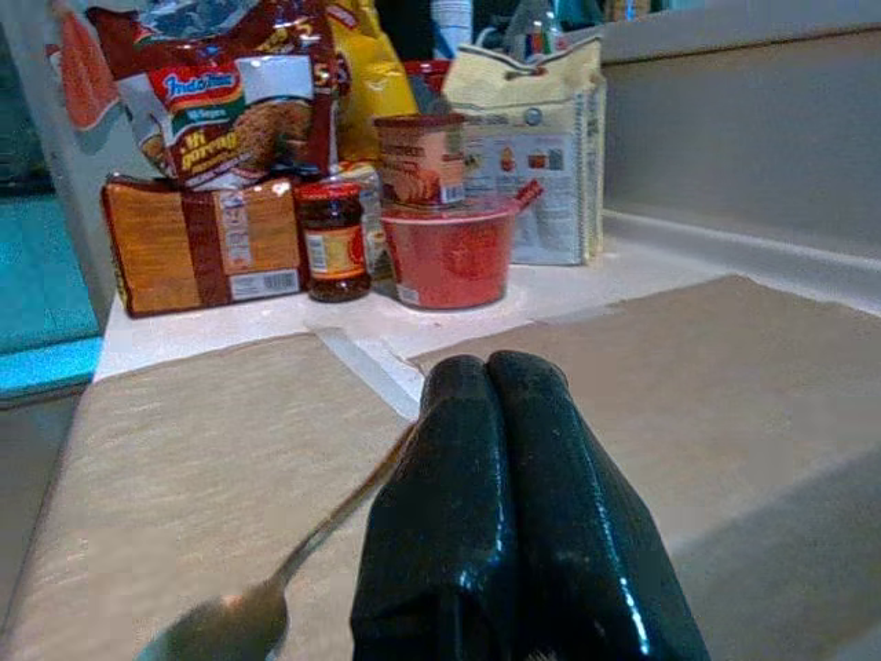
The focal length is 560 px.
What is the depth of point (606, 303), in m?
0.477
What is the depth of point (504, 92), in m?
0.548
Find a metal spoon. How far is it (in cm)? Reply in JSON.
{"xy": [277, 580], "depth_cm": 21.4}
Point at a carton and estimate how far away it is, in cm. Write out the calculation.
Pixel: (200, 248)
Edge pixels: (113, 247), (297, 224)
Size in the image = sqrt((297 - 113)^2 + (247 - 224)^2) = 185 px
Physical size ≈ 15.8 cm
Distance from the camera = focal length * physical size / size in the image = 560 * 15.8 / 185 = 47.8 cm
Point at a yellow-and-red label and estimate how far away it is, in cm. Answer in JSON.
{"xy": [332, 241], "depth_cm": 50.3}
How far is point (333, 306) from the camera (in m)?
0.516
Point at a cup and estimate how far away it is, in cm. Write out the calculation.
Pixel: (448, 259)
Edge pixels: (392, 261), (511, 249)
Size in the image = sqrt((511 - 392)^2 + (261 - 249)^2) = 120 px
Physical size ≈ 10.4 cm
Distance from the camera = focal length * physical size / size in the image = 560 * 10.4 / 120 = 48.5 cm
